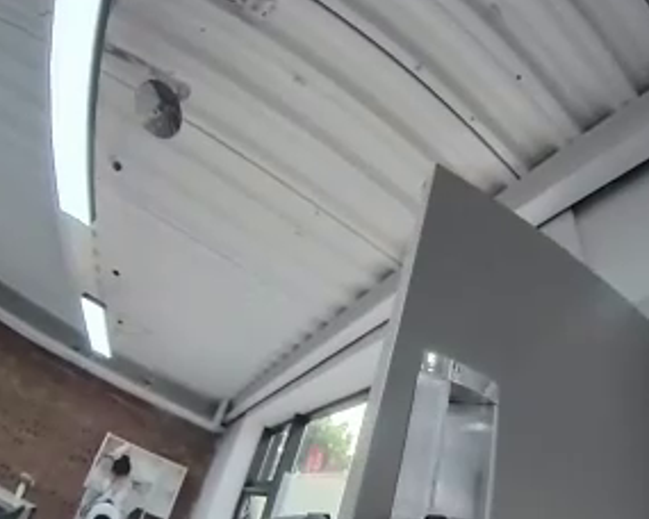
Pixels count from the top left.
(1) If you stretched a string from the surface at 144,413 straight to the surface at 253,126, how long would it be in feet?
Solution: 12.6
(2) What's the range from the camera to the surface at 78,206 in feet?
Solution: 5.3
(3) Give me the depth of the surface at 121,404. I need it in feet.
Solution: 12.3
